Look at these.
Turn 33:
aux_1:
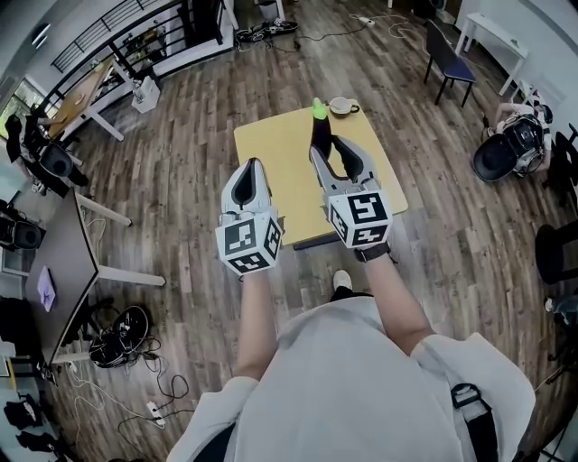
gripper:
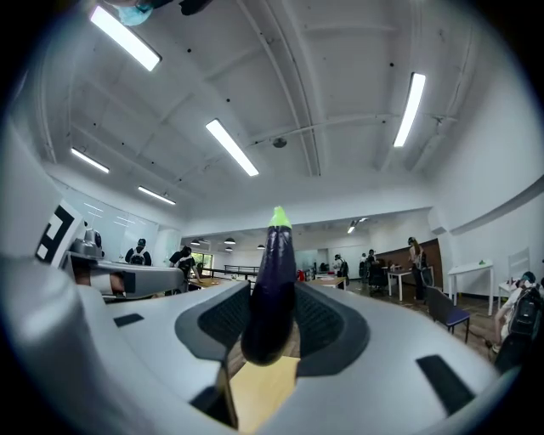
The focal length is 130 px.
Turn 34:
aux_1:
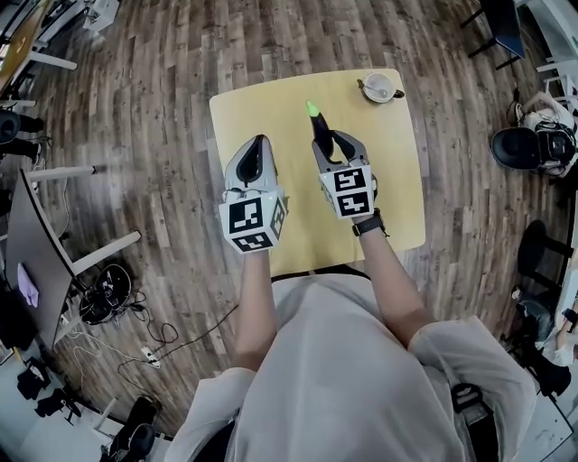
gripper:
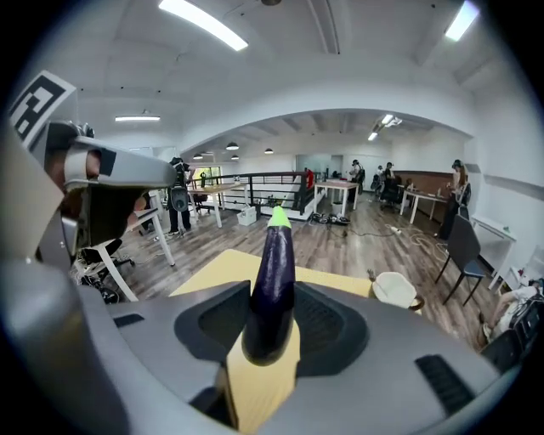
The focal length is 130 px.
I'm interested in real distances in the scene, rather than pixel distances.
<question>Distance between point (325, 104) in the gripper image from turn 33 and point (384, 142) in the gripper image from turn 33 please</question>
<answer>1.68 m</answer>
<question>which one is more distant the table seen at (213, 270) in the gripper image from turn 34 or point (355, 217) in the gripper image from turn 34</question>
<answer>Point (355, 217) in the gripper image from turn 34</answer>
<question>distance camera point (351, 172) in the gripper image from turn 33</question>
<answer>3.08 m</answer>
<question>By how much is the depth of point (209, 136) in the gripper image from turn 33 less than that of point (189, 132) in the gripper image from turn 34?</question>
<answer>1.09 m</answer>
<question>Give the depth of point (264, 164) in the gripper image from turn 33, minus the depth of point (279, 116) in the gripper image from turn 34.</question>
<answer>1.05 m</answer>
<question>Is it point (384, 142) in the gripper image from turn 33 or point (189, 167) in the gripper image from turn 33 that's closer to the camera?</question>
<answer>Point (384, 142) in the gripper image from turn 33</answer>
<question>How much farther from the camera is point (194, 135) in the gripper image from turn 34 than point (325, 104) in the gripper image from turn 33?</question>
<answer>1.83 m</answer>
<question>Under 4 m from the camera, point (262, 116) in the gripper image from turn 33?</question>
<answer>Yes</answer>
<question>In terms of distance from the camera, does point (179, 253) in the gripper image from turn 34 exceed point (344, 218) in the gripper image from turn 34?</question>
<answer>No</answer>
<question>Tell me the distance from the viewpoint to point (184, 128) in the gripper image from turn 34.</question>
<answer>3.69 m</answer>
